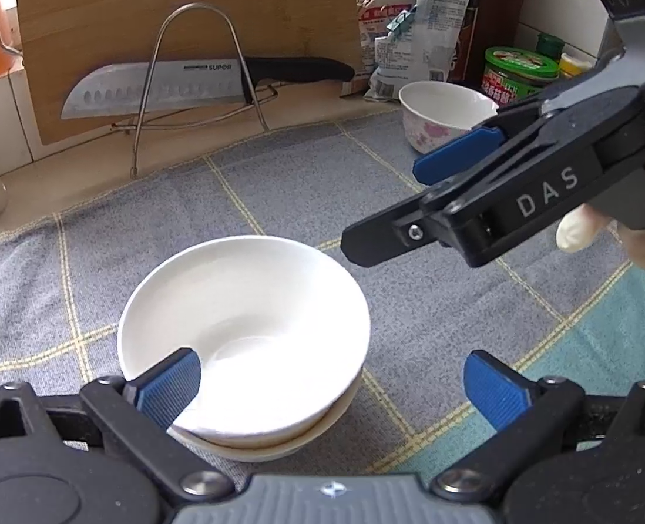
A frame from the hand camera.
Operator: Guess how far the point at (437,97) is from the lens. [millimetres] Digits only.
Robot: 451
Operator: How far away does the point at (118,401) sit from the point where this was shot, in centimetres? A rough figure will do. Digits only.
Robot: 9
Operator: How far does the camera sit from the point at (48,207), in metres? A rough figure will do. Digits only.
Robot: 0.35
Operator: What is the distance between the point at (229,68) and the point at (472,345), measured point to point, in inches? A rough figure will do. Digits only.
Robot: 13
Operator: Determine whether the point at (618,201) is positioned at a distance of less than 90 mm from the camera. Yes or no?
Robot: No.
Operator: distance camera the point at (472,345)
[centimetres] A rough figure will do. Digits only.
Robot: 27
